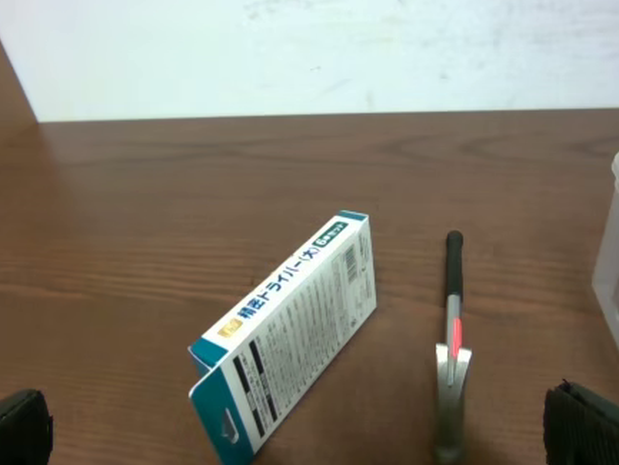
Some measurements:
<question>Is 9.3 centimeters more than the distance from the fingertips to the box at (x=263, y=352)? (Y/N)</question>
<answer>N.</answer>
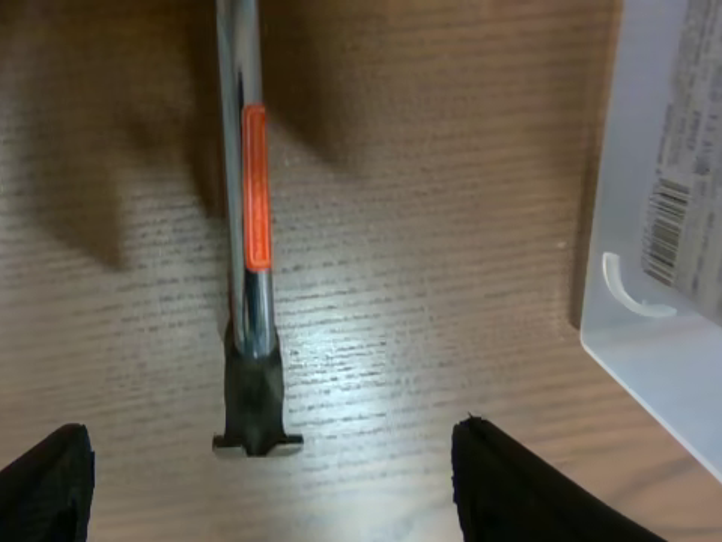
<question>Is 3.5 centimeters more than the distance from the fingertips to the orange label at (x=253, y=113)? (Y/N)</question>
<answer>N.</answer>
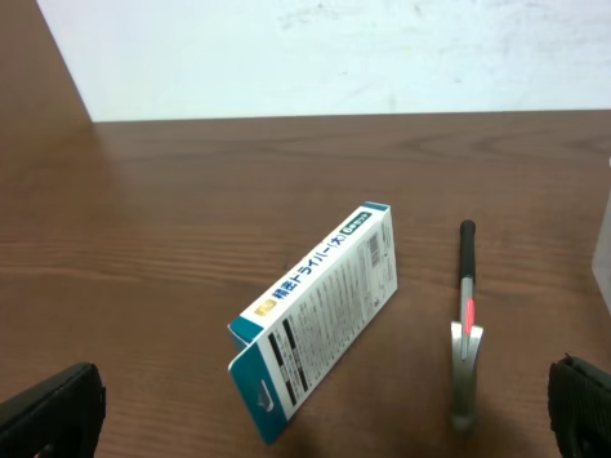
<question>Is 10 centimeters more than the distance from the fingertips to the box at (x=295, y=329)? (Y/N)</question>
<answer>N.</answer>
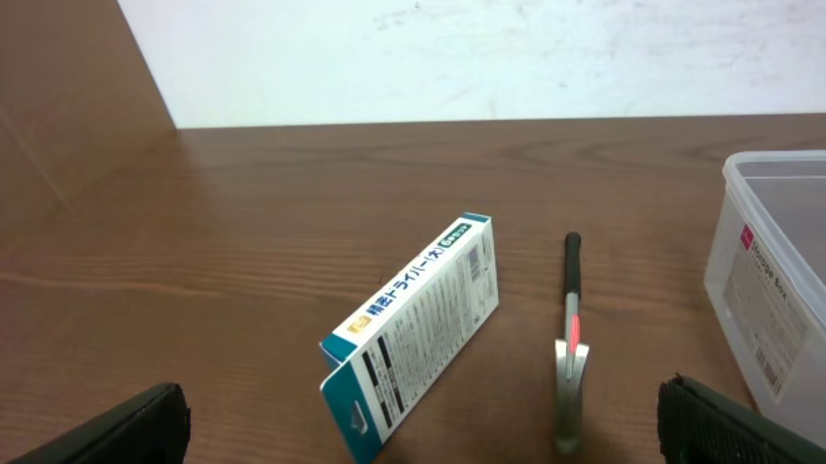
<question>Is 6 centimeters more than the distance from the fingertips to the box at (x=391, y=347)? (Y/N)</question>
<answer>N.</answer>
